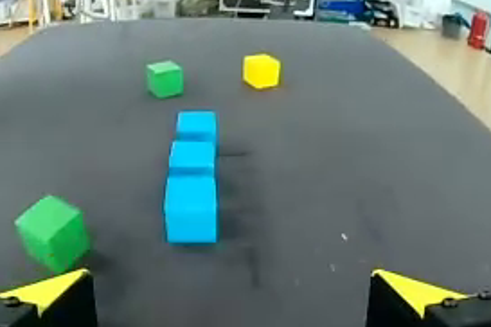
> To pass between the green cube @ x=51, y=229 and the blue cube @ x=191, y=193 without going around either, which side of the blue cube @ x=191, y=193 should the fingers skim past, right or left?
left
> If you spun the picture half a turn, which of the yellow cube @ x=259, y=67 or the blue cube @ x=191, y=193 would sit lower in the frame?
the yellow cube
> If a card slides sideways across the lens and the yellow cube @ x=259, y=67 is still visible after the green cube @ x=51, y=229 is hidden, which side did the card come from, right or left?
left
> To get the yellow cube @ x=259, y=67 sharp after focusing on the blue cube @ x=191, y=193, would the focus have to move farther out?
yes
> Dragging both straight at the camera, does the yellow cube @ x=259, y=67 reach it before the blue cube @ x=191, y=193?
no
